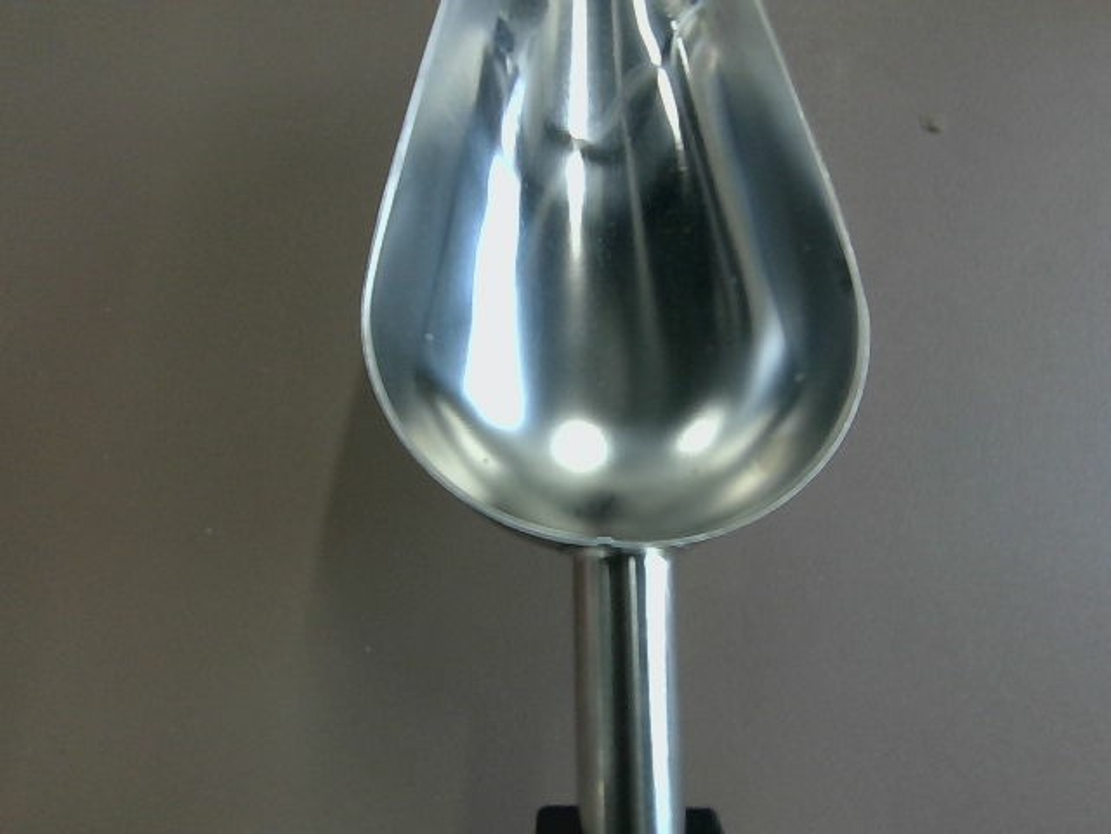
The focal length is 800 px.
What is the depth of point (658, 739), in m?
0.135
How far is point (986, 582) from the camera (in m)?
0.221
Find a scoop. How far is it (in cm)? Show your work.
Position in the image: (615, 313)
Endpoints: (387, 417), (851, 417)
Span in the image = 851 - 387 = 464 px
Physical span ~ 9.0 cm
Depth = focal length * physical span / span in the image = 800 * 9.0 / 464 = 15.5 cm
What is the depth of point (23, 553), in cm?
22.0
